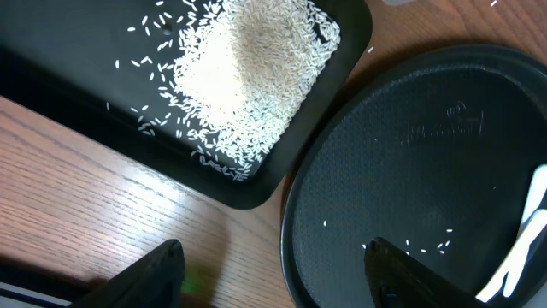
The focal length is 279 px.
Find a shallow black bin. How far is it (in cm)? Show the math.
Position in the image: (51, 77)
Endpoints: (21, 104), (328, 104)
Apparent span = 328 - 21 = 307 px
Actual span ≈ 22.0 cm
Distance = focal length * actual span / apparent span = 279 * 22.0 / 307 = 20.0 cm
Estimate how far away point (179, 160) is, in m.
0.241
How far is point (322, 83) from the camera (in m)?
0.244
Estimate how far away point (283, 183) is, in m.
0.272
